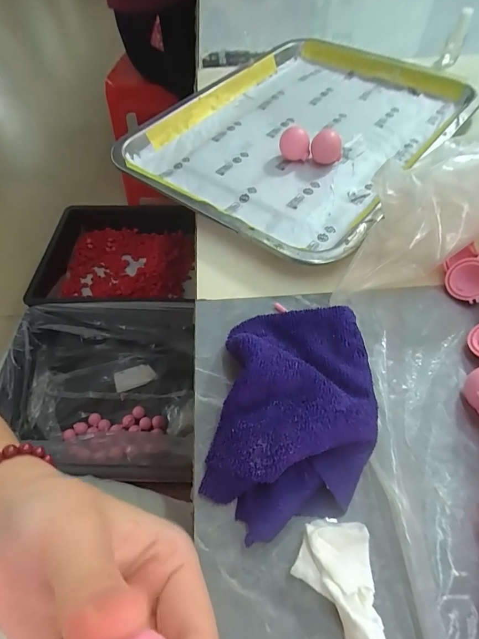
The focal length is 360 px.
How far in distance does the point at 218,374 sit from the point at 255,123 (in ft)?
1.019

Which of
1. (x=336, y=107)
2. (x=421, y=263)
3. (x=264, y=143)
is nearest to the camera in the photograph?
(x=421, y=263)

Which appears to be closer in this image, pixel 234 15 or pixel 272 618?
pixel 272 618

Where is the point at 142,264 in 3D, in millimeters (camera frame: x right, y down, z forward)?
(-312, -174, 1152)

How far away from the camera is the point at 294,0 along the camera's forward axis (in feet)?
2.714

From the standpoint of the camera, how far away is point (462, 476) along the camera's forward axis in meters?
0.196

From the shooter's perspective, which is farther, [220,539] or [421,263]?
[421,263]

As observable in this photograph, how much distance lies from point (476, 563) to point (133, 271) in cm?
109.4

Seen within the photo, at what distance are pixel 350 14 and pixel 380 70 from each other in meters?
0.569

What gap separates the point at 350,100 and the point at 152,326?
0.663m

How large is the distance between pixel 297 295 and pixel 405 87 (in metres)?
0.349

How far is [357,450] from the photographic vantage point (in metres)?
0.196

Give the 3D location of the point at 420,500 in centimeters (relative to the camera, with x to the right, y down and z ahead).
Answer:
(9.7, 9.7, 18.9)

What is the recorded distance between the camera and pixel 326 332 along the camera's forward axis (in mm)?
228

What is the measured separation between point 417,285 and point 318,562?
0.668ft

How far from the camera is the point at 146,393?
882 millimetres

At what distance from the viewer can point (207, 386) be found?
233 mm

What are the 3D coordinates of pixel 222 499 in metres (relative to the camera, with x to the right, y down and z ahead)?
(-0.010, 0.098, 0.190)

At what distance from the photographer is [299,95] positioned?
1.468 ft

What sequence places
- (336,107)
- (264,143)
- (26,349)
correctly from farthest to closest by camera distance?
(26,349) > (336,107) > (264,143)

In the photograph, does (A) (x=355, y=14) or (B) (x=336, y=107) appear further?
(A) (x=355, y=14)

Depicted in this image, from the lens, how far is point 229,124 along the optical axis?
0.407 m

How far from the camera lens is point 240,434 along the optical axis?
7.57 inches
